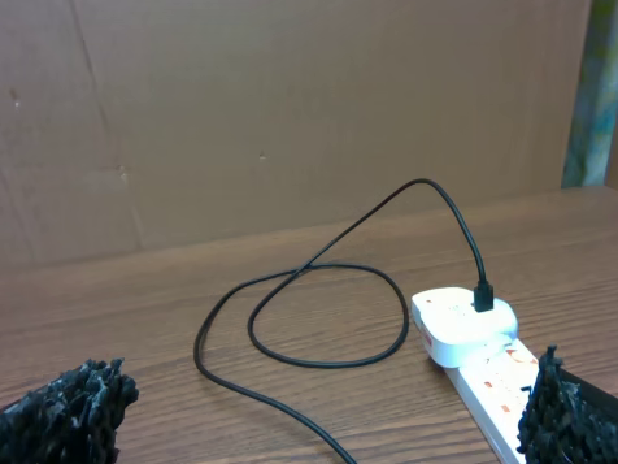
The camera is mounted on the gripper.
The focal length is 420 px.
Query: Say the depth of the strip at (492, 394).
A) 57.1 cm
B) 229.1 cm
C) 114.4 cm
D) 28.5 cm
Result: D) 28.5 cm
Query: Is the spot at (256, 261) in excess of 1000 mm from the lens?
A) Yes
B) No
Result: B) No
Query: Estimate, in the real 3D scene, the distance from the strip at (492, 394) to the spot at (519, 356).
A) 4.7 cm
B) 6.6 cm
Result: A) 4.7 cm
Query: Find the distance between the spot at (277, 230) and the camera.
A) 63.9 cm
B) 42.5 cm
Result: A) 63.9 cm
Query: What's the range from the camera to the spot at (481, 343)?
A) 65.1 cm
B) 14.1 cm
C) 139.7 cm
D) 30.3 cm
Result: D) 30.3 cm
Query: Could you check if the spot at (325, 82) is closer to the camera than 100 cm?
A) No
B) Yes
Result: B) Yes
